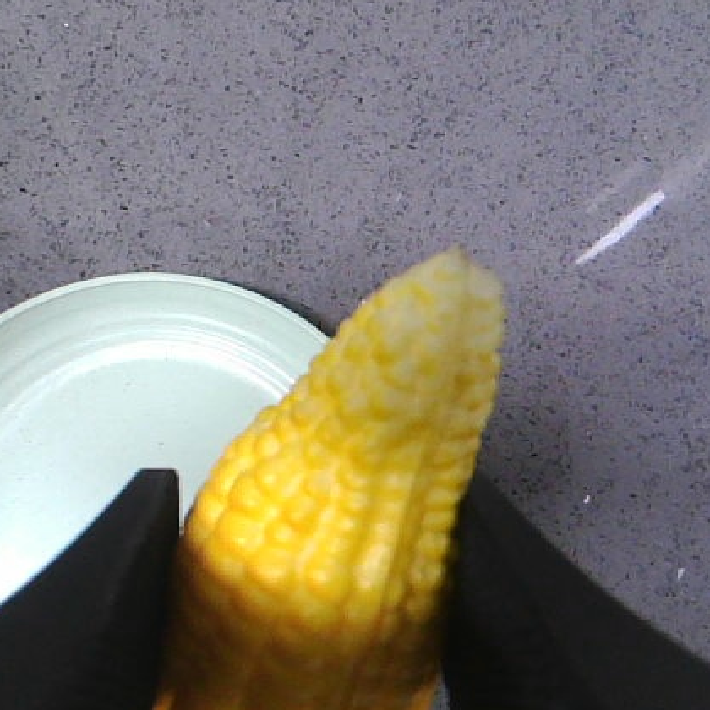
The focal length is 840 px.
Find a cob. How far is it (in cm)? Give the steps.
Location: (315, 560)
Endpoints: (206, 481), (452, 531)
Size in pixels = sqrt((452 - 206)^2 + (531 - 481)^2) = 251 px
Physical size ≈ 3.1 cm
Distance = focal length * physical size / size in pixels = 840 * 3.1 / 251 = 10.4 cm
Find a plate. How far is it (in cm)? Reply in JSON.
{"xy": [115, 374], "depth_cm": 32.8}
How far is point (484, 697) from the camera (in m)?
0.09
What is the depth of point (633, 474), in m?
0.35
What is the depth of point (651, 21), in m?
0.41
